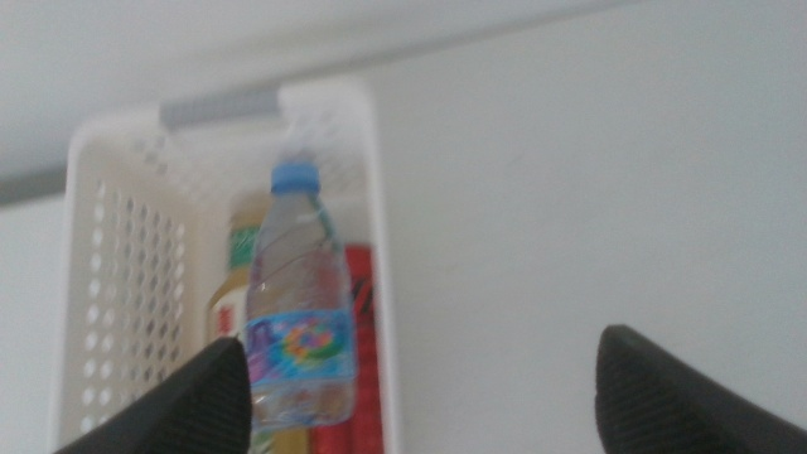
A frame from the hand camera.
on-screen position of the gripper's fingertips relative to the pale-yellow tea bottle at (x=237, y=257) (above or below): Below.
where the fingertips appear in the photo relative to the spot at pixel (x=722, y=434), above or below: Above.
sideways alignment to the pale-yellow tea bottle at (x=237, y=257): Left by 12.5 cm.
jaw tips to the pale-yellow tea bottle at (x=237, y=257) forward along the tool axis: 28.3 cm.
